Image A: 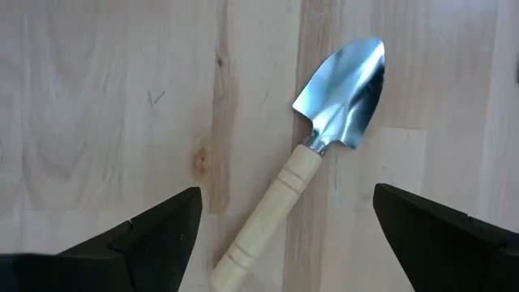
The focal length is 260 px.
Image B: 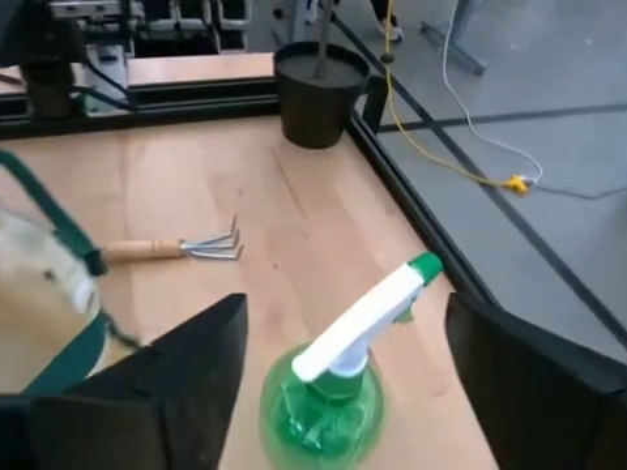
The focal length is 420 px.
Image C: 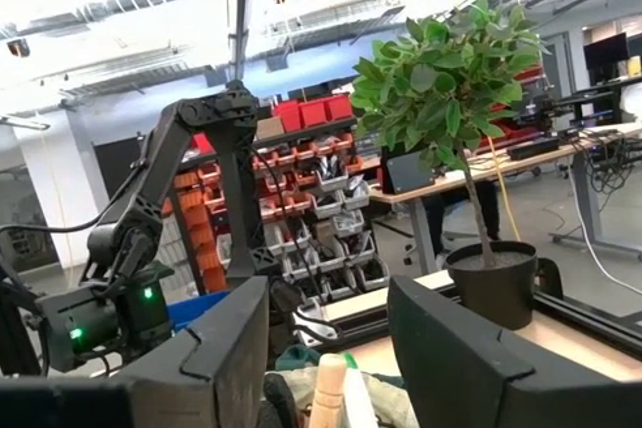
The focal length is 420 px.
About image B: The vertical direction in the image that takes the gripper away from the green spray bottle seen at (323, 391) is up.
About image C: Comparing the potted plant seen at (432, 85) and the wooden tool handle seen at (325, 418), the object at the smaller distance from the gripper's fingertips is the wooden tool handle.
